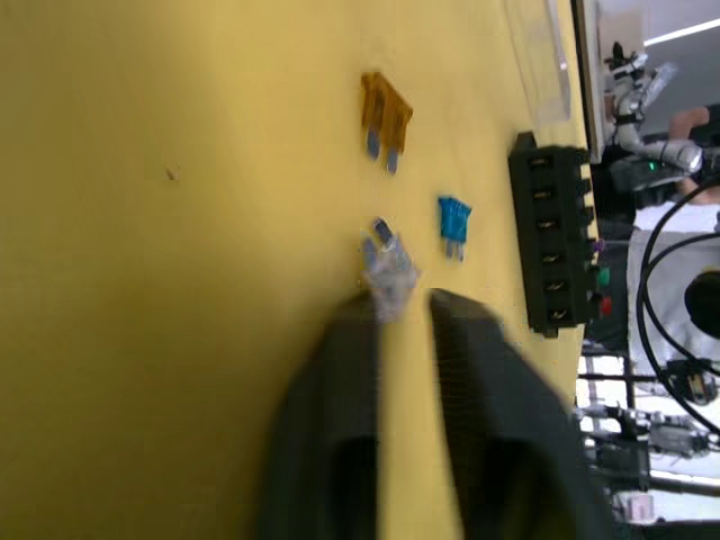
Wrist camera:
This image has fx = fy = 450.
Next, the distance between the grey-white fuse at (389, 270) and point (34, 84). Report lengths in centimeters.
7.1 cm

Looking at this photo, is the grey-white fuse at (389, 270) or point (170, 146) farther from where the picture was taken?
the grey-white fuse at (389, 270)

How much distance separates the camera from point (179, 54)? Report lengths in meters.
0.065 m

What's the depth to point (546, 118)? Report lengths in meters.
0.288 m

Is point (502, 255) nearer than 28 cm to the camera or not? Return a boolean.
true

